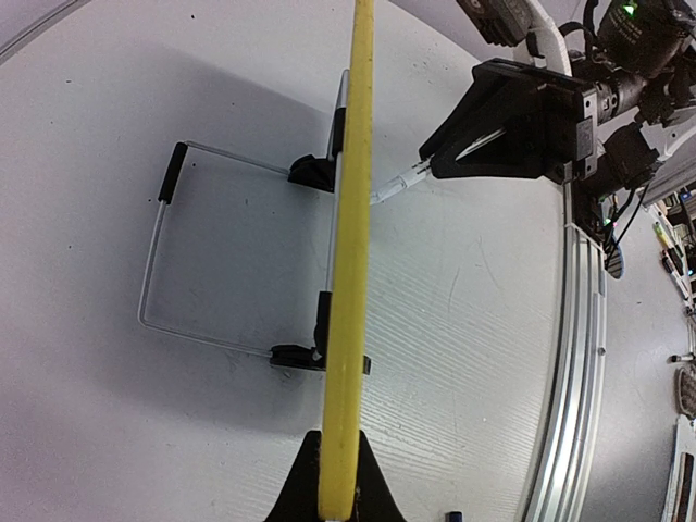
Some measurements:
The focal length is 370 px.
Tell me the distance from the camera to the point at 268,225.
29.5cm

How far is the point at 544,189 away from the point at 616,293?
19.5cm

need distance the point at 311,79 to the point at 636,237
64.7cm

